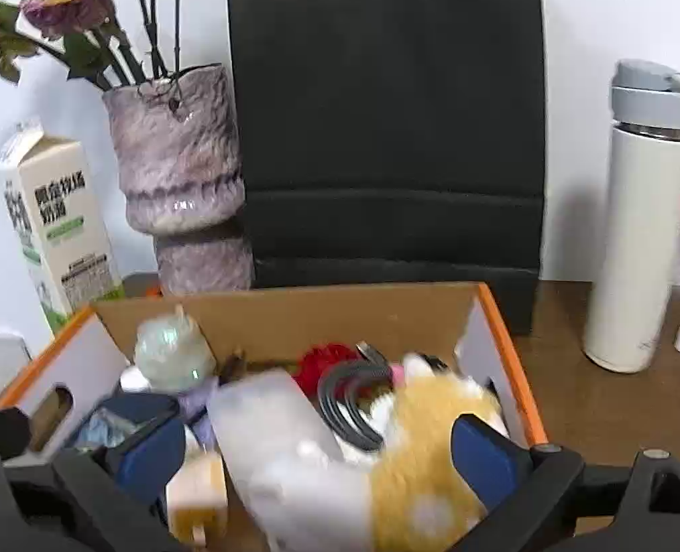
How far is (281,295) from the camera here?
1.242 ft

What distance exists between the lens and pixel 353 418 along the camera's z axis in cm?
29.7

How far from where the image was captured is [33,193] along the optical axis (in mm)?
377

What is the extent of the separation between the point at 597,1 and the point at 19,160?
1.795 ft

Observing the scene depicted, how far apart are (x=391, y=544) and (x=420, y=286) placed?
203 millimetres

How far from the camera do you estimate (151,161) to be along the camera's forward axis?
1.383 ft

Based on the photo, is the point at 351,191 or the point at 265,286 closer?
the point at 351,191

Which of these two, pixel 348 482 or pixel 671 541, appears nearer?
pixel 671 541

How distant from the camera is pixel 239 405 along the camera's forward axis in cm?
31.0

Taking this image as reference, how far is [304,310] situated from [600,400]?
0.788ft

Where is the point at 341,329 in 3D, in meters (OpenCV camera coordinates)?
(0.001, 0.042, 0.386)

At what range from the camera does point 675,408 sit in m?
0.31

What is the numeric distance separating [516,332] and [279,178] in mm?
247

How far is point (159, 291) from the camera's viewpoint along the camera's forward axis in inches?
21.31

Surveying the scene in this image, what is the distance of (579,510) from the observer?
3.18 inches

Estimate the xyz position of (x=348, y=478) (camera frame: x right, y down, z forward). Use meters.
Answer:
(0.005, 0.099, 0.231)

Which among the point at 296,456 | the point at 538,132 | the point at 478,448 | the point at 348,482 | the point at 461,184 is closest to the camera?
the point at 478,448

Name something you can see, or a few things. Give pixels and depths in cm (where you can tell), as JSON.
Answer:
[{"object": "white plastic packet", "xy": [283, 450]}, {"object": "yellow plush toy", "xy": [424, 435], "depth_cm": 21.4}, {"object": "orange-edged cardboard box", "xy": [292, 309], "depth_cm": 38.3}, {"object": "black paper bag", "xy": [386, 112], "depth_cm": 37.6}, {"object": "coiled grey cable", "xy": [345, 394]}, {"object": "white flask", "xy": [640, 222], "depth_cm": 30.7}]
